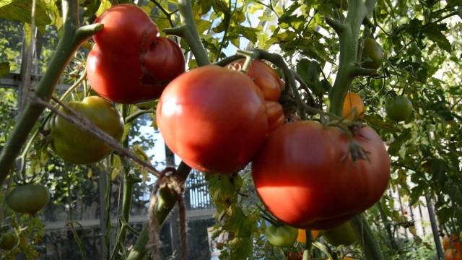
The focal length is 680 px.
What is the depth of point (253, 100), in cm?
50.3
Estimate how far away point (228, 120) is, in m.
0.497
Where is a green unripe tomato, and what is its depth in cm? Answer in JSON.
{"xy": [82, 140], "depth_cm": 62.3}
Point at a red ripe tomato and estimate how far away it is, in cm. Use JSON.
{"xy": [318, 175], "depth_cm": 50.0}
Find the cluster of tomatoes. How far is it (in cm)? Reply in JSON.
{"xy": [227, 123], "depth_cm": 49.7}
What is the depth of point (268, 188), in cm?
51.7
